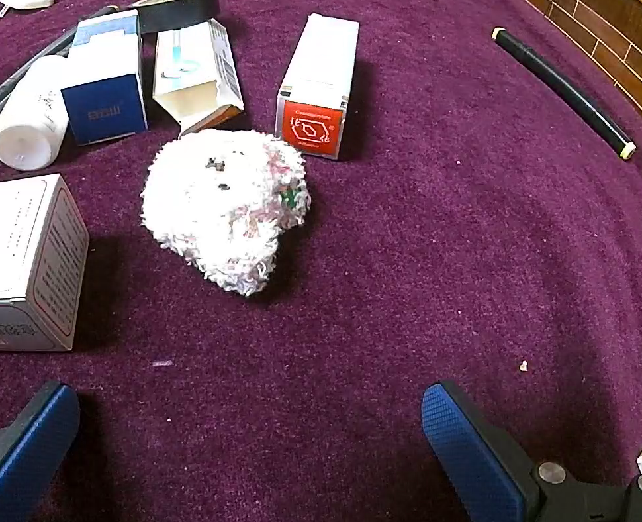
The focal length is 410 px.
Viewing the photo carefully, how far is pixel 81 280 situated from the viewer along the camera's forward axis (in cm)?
12.1

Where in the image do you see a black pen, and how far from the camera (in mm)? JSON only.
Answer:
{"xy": [563, 90], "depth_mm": 246}

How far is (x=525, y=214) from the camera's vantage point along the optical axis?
17.0 centimetres

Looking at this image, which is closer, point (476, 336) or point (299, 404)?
point (299, 404)

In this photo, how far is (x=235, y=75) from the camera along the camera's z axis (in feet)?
0.630

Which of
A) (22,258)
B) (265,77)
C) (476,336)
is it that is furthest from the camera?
(265,77)

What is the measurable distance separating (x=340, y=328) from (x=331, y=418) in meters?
0.029

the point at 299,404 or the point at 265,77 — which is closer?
the point at 299,404

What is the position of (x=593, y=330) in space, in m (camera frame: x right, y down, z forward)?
(0.115, 0.027, 0.141)

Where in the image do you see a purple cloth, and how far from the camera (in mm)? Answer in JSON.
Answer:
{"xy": [401, 265], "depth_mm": 144}

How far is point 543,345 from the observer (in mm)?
134

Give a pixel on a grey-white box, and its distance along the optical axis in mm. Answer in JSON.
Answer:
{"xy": [17, 265], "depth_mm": 85}

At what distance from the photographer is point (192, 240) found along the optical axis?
114 millimetres

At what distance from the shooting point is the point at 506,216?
16.8 centimetres

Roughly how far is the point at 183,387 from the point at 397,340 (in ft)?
0.222

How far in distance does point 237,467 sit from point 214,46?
0.641ft

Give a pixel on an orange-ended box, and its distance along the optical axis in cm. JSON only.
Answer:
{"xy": [321, 90], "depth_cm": 15.4}

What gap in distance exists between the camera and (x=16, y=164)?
143 mm

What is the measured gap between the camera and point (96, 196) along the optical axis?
0.145 m

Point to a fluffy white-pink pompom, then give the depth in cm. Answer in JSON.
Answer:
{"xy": [226, 206], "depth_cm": 11.5}

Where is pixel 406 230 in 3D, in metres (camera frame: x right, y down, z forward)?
(0.033, -0.012, 0.154)

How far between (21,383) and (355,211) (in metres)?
0.134
